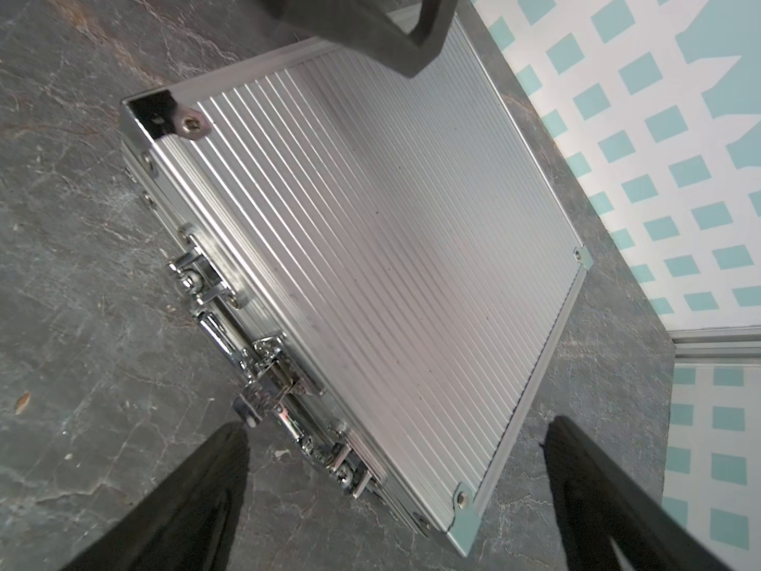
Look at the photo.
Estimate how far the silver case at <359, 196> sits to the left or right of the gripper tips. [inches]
For the silver case at <359, 196>: 0.6 in left.
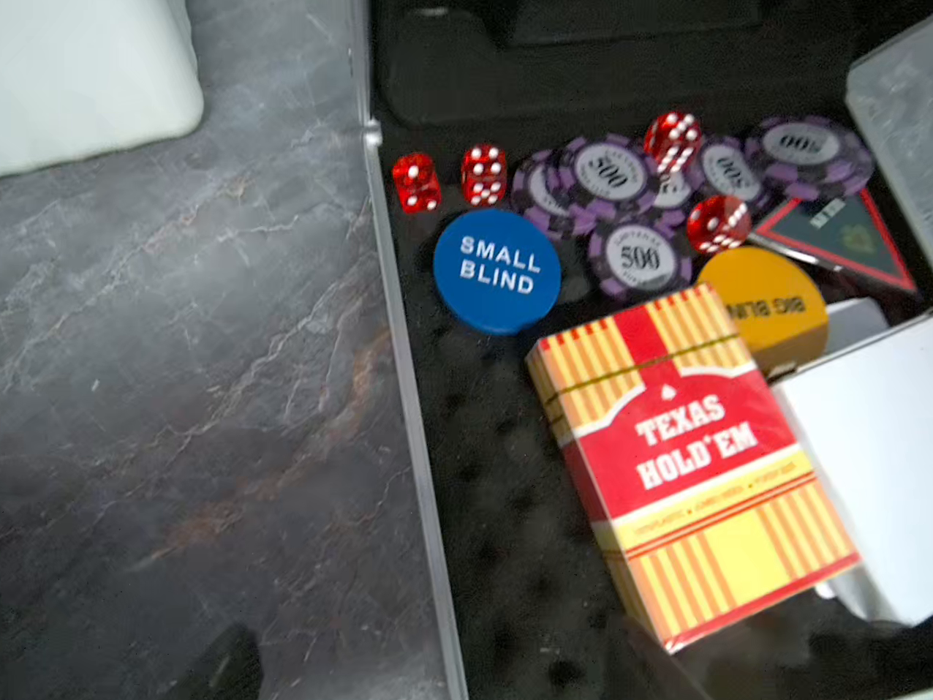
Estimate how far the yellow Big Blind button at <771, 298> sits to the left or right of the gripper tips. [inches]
For the yellow Big Blind button at <771, 298>: 5.1 in right.
